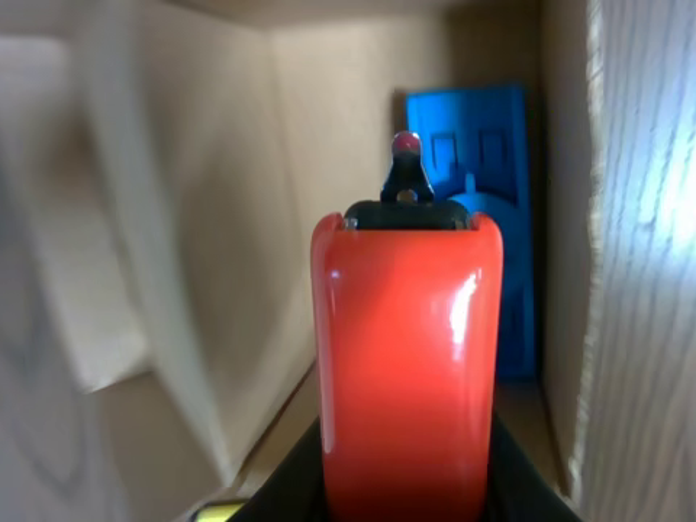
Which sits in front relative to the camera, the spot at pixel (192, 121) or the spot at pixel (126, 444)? The spot at pixel (192, 121)
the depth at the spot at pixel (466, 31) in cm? 21.2 cm
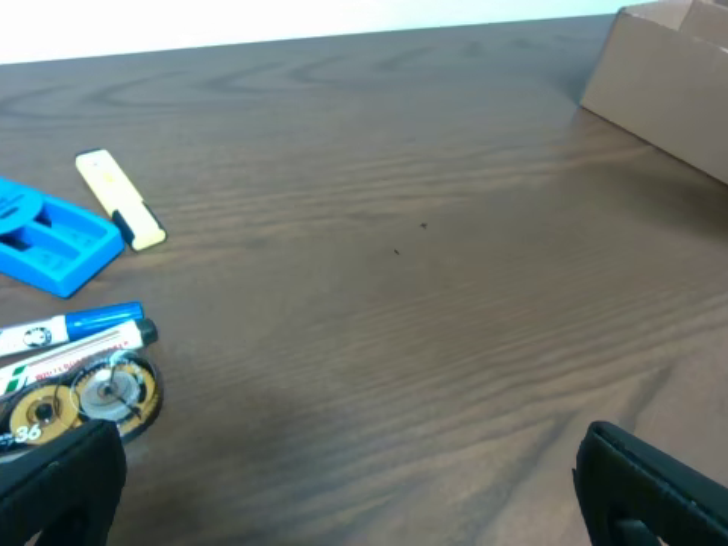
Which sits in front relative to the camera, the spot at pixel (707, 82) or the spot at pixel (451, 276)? The spot at pixel (451, 276)
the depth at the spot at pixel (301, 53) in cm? 56.8 cm
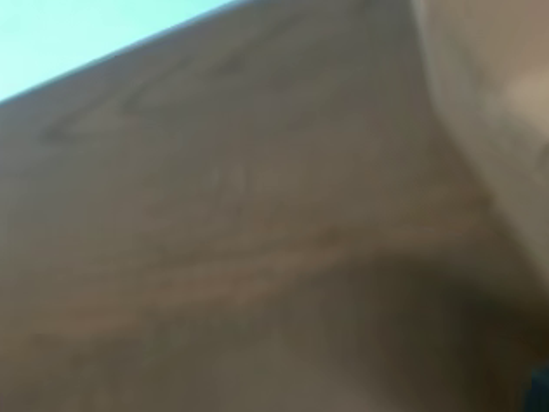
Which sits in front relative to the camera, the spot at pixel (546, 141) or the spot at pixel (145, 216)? The spot at pixel (546, 141)
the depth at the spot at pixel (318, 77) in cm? 46.1 cm
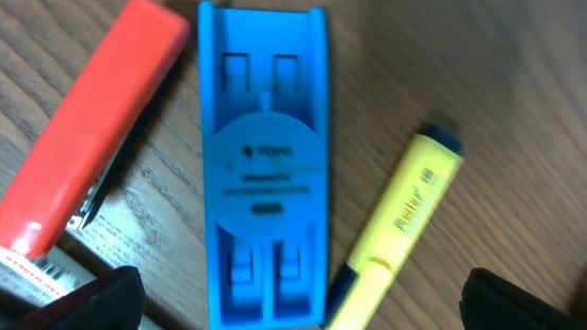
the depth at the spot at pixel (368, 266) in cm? 16.7 cm
